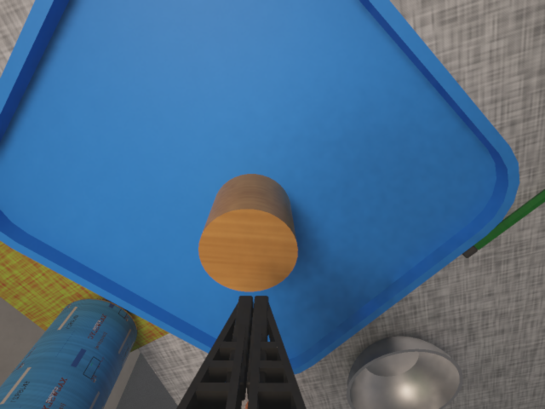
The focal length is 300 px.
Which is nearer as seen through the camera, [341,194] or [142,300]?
[341,194]

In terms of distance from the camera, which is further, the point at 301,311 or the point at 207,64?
the point at 301,311

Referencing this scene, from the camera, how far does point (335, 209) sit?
0.223 metres

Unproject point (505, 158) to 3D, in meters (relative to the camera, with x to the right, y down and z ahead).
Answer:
(0.151, -0.030, 0.196)

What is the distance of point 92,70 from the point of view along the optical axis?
180 millimetres

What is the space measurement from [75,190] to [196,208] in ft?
0.277

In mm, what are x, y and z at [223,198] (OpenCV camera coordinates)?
(-30, -3, 183)

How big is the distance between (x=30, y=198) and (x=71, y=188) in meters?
0.032

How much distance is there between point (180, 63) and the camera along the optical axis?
18.0 centimetres

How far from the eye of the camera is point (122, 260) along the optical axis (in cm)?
23.9

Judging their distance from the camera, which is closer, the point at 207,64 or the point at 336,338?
the point at 207,64

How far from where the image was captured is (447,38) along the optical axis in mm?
180

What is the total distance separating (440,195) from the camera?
0.220 meters

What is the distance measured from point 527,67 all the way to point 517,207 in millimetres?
100

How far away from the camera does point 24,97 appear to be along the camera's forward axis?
0.611 feet

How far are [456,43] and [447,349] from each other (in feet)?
0.891

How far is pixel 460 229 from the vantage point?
23.3cm
